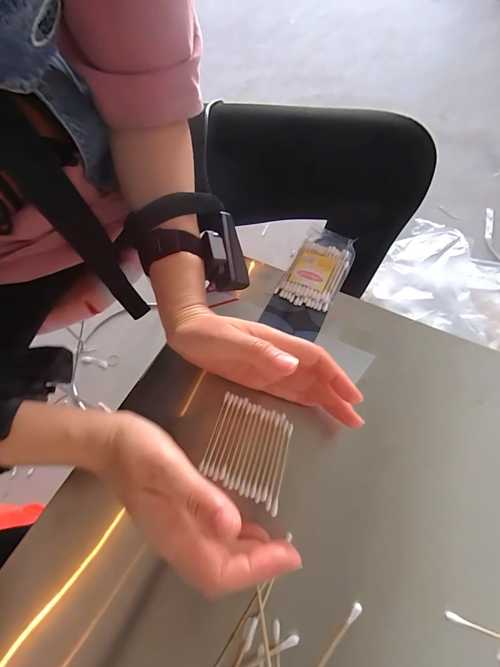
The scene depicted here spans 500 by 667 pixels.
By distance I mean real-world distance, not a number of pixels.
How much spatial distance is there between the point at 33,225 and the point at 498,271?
34.06 inches

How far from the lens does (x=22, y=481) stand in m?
0.706

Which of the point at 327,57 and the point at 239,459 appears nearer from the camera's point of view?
the point at 239,459

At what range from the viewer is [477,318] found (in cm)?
57.7

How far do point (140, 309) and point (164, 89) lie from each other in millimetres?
233

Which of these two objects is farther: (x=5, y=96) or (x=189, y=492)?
(x=5, y=96)

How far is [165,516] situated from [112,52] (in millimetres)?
323

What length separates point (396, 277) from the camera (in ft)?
2.626

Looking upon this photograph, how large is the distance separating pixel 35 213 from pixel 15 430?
0.629 feet

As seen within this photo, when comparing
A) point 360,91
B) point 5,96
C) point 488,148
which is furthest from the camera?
point 360,91

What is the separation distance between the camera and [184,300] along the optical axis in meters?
0.262

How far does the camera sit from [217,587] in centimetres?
17.3

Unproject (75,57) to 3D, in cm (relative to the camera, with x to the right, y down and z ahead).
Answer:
(-13.6, -21.5, 24.4)

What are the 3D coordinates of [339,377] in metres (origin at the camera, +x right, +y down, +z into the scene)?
(0.068, 0.033, 0.236)

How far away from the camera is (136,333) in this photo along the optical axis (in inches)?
35.07

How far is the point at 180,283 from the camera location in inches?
10.46

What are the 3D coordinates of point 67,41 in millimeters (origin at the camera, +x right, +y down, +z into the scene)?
(-138, -220, 236)

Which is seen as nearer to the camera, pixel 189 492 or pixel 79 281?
pixel 189 492

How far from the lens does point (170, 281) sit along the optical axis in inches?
10.53

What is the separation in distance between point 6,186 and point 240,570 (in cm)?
36.0

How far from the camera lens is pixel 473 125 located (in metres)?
1.539

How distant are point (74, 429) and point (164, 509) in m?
0.081

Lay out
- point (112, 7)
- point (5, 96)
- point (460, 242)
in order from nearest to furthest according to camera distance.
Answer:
point (112, 7) → point (5, 96) → point (460, 242)
